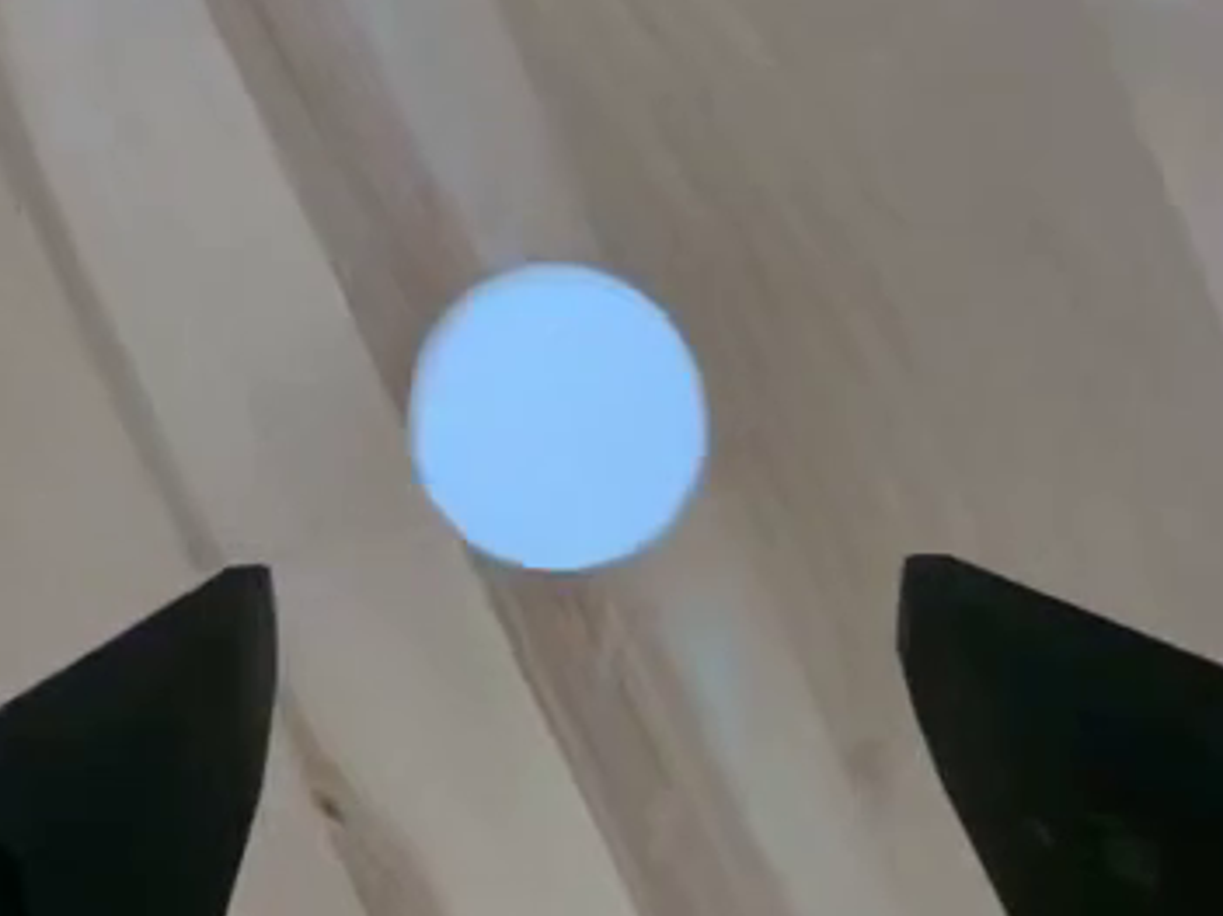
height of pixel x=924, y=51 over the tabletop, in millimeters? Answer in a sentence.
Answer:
Measured up from the tabletop, pixel x=924, y=51 is at 0 mm.
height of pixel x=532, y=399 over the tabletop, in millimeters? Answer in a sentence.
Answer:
Pixel x=532, y=399 is 70 mm above the tabletop.
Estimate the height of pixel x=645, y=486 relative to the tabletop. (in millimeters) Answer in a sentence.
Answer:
Relative to the tabletop, the height of pixel x=645, y=486 is 72 mm.
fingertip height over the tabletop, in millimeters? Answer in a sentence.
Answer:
The tool tip's height over the tabletop is 100 mm.
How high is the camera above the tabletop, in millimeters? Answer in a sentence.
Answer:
The camera is 208 mm above the tabletop.
